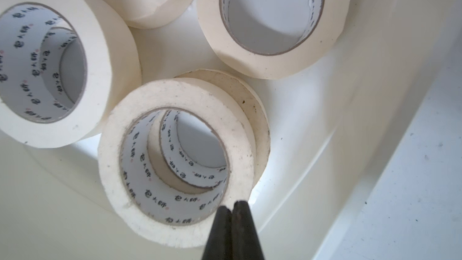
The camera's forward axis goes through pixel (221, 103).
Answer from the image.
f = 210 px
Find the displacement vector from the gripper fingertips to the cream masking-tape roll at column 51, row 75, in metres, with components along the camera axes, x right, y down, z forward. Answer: -0.177, -0.074, 0.108
